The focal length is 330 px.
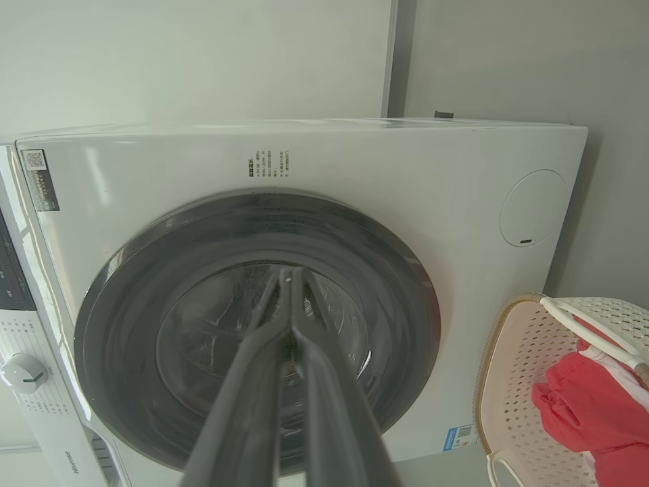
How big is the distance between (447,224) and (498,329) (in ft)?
0.534

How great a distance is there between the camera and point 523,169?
464mm

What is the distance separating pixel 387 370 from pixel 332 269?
7.30 inches

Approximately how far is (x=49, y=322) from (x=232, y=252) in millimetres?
300

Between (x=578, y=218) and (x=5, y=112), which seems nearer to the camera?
(x=578, y=218)

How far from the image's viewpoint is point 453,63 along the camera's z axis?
800 mm

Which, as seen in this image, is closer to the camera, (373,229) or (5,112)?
(373,229)

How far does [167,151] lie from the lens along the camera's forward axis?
378 mm

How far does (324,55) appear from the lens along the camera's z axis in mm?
896

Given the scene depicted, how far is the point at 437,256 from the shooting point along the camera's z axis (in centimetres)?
48.1

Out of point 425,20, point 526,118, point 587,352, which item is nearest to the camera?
point 587,352

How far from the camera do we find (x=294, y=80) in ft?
2.953

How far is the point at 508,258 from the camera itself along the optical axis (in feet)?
1.644

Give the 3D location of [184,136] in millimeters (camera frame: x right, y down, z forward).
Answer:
(-158, -121, 377)

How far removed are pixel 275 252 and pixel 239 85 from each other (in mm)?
634

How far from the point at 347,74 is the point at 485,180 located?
0.615m

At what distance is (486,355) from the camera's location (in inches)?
18.97

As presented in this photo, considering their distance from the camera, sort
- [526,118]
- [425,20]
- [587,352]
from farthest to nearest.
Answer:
1. [425,20]
2. [526,118]
3. [587,352]

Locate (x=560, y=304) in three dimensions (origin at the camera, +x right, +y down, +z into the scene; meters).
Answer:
(0.272, 0.071, 0.388)

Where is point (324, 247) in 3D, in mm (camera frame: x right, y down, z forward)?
(0, 6, 428)

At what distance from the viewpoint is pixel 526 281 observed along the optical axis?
51.9 cm

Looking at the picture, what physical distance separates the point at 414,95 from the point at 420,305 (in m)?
0.731

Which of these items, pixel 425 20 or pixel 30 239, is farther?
pixel 425 20
